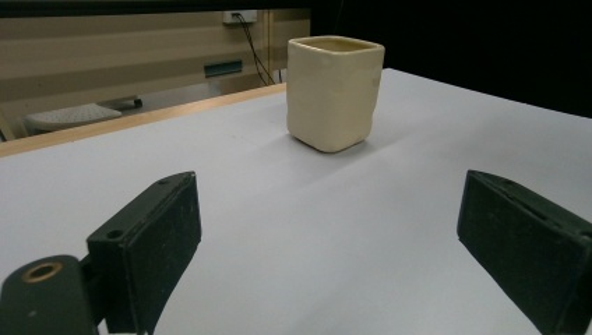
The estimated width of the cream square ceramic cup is nine centimetres.
